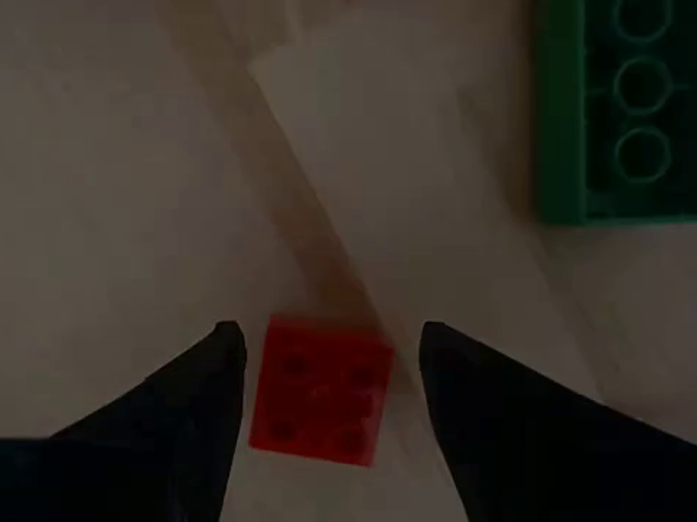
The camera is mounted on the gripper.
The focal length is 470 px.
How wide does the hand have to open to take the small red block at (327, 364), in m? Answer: 0.031m.
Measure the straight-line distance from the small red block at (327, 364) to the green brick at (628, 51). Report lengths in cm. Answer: 10.1cm.
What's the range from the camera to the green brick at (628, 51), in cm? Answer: 10.7cm.
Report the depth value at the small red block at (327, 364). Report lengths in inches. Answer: 4.5in.
